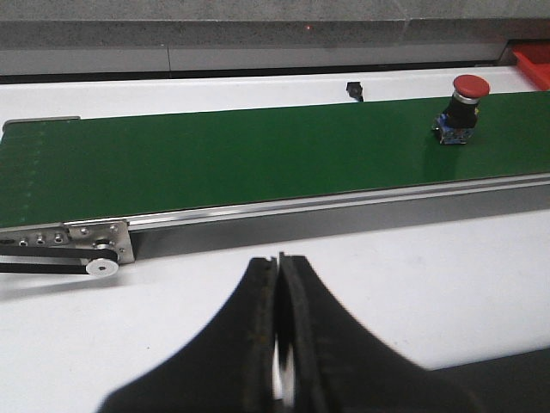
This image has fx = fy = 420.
Prompt: Which is at less depth: pixel (400, 85) or pixel (338, 378)?
Response: pixel (338, 378)

Prompt: Pixel (220, 40) is how far from the camera in centimeters? A rough figure will do.
Response: approx. 63 cm

Prompt: What is the distance between the camera and pixel (6, 317) in centimeters? A rough figure will do.
Response: approx. 38 cm

Prompt: depth of pixel (469, 269)
(Unit: centimeters) A rough figure will do.
Response: approx. 46 cm

Prompt: Give the depth of pixel (79, 386) relative to the camera. (Unit: centimeters) A rough figure will do.
Response: approx. 35 cm

Prompt: Along the viewing direction, how far away is pixel (382, 137) in centimeters? A rough figure will do.
Response: approx. 49 cm

